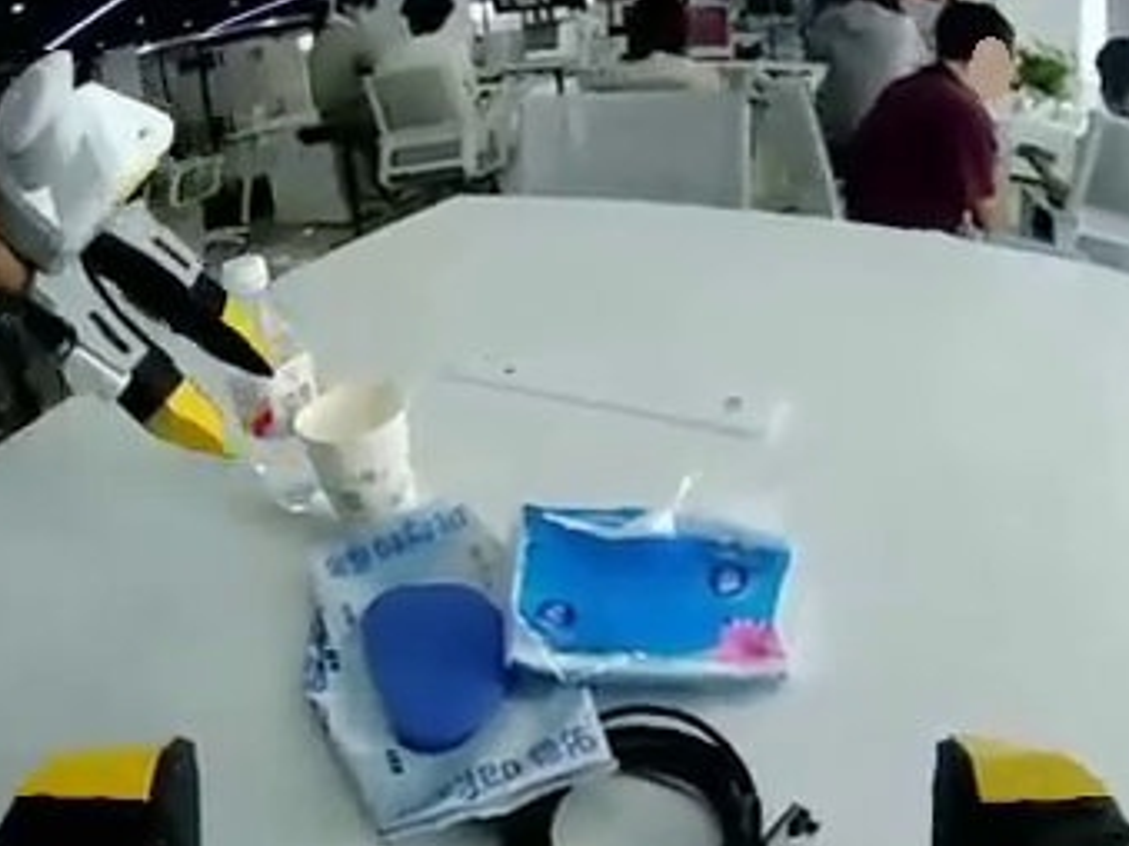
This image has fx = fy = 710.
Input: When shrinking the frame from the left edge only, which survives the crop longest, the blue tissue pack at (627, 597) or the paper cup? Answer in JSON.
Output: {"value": "the blue tissue pack"}
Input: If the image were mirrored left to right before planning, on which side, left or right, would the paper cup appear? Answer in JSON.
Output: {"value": "right"}
